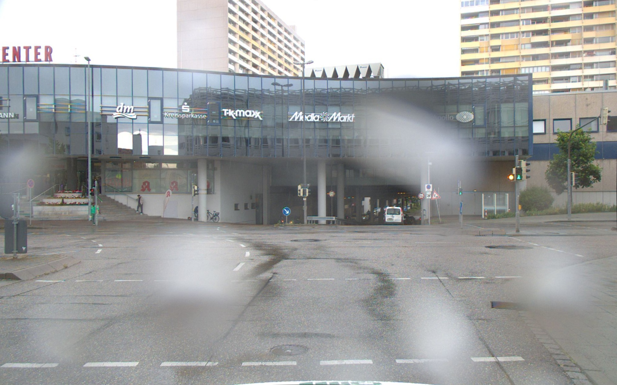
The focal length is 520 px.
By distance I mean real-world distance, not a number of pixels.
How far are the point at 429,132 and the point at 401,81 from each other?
5.19 metres

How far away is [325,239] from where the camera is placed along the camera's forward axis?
64.9 feet

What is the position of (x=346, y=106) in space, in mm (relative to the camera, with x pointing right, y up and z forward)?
(3066, 7299, 47632)

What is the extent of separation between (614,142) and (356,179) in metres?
25.8

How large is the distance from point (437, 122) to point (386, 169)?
35.3 feet

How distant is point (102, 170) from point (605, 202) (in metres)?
48.0

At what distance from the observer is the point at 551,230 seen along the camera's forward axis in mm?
22605

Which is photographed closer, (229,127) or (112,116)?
(112,116)

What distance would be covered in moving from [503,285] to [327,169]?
50.6m

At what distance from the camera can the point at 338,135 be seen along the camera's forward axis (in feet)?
156

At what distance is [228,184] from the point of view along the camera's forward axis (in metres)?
51.5

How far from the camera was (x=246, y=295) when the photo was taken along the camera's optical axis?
7933mm

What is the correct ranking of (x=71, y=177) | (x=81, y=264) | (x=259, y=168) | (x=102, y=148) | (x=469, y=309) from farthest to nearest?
(x=259, y=168)
(x=71, y=177)
(x=102, y=148)
(x=81, y=264)
(x=469, y=309)

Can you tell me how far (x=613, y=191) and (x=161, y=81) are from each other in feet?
143

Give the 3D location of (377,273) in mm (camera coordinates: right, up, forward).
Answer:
(1249, -1578, 10165)

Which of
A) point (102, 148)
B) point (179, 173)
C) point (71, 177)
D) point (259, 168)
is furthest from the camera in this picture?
point (259, 168)

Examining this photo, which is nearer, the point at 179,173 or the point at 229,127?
the point at 229,127

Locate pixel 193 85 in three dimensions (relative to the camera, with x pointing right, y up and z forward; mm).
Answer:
(-10143, 8338, 43771)

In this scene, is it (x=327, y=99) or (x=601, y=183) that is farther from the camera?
(x=601, y=183)

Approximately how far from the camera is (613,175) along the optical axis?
50.7 metres

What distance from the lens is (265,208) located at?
60.0 metres

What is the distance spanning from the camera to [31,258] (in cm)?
1209

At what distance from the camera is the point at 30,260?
11865 millimetres
